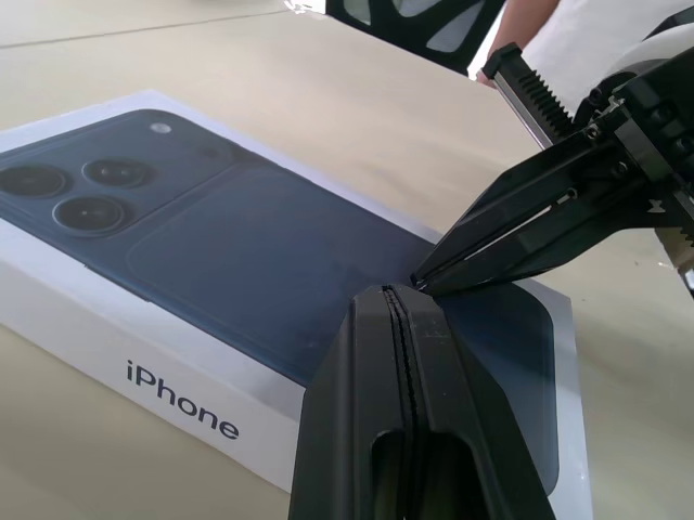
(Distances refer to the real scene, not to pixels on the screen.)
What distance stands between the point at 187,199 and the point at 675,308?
26.0cm

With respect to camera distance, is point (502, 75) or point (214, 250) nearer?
point (214, 250)

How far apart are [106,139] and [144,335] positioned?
0.084 meters

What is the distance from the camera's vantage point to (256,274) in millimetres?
116

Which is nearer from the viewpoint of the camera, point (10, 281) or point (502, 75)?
point (10, 281)

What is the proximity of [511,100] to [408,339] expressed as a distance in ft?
0.393

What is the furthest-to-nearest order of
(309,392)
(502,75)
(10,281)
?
1. (502,75)
2. (10,281)
3. (309,392)

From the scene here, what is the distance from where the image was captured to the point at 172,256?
11.2 cm

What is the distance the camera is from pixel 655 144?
118 millimetres

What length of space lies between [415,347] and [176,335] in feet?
0.182

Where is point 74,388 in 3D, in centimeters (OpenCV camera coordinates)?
(-6.4, 2.9, 9.8)

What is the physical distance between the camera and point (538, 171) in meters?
0.126

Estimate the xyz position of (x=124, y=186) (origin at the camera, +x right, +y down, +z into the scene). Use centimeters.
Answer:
(-6.7, -2.3, 12.7)

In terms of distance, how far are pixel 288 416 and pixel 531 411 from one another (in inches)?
2.70

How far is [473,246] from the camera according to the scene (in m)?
0.124

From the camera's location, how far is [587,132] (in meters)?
0.125

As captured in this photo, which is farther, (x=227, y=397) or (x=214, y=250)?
(x=214, y=250)

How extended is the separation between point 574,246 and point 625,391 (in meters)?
0.080

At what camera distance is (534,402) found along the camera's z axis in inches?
4.59

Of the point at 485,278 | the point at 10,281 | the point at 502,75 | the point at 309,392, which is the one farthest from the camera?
the point at 502,75

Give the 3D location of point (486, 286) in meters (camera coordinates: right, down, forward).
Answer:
(0.040, 0.007, 0.126)

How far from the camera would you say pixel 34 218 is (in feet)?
0.350

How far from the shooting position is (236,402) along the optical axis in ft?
0.296
